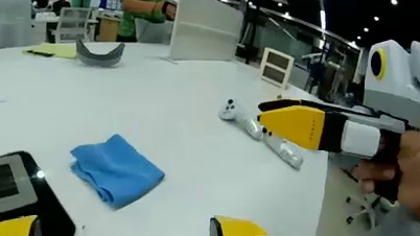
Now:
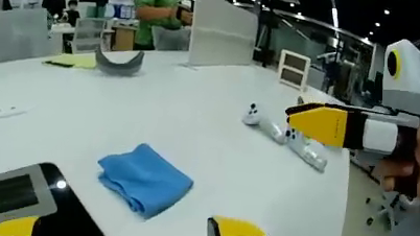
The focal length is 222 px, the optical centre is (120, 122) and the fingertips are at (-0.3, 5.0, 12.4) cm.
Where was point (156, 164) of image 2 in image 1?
[128, 156]
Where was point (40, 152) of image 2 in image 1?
[15, 141]
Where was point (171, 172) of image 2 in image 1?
[143, 164]
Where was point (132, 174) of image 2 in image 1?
[103, 165]
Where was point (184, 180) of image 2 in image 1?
[155, 172]
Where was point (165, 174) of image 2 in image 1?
[137, 166]
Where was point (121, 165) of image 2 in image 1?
[93, 155]
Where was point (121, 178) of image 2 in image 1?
[93, 168]
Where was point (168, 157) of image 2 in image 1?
[141, 148]
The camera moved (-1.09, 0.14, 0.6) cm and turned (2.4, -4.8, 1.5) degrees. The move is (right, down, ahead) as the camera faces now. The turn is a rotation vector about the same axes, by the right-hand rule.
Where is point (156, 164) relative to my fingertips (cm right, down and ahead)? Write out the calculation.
In image 1: (128, 156)
Lens distortion: small
Corrected for the turn = (128, 156) rotated by (-2.4, 4.8, -1.5) degrees = (148, 165)
Shift in x = 148 - 156 = -8 px, too small to triangulate
Depth by eye: about 29.7 cm
Right of the camera: about 5.0 cm
Down from the camera: about 5.9 cm
From the fingertips = (right, down, depth) - fingertips = (5.0, 5.9, 29.7) - (-0.3, 5.0, 12.4) = (5.3, 0.9, 17.3) cm
Would closing now pinch that exact spot? no
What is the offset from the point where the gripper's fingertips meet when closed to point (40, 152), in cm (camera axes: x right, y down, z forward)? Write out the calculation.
In image 1: (15, 141)
Lens distortion: too large to triangulate
Depth by eye: about 32.1 cm
Right of the camera: about -12.3 cm
Down from the camera: about 4.7 cm
From the fingertips = (right, down, depth) - fingertips = (-12.3, 4.7, 32.1) - (-0.3, 5.0, 12.4) = (-12.0, -0.3, 19.7) cm
Would closing now pinch that exact spot? no
